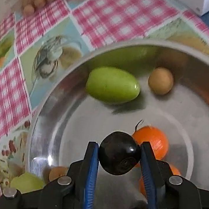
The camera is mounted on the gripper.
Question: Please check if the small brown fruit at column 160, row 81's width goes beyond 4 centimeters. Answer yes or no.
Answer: No

